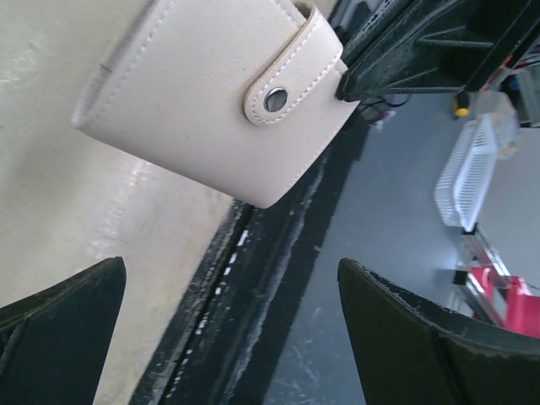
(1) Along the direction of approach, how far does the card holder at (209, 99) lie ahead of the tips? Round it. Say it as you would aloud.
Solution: four centimetres
